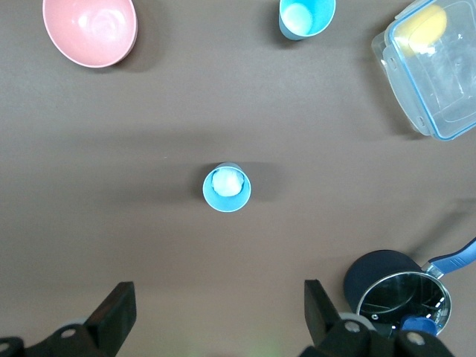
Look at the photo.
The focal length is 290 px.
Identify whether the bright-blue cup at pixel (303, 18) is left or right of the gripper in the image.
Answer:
right
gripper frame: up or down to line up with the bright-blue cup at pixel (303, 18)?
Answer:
up
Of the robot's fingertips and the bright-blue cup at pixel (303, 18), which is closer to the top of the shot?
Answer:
the bright-blue cup at pixel (303, 18)
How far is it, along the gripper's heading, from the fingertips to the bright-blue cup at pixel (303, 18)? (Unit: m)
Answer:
~0.327 m
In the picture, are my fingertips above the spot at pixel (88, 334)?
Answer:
yes
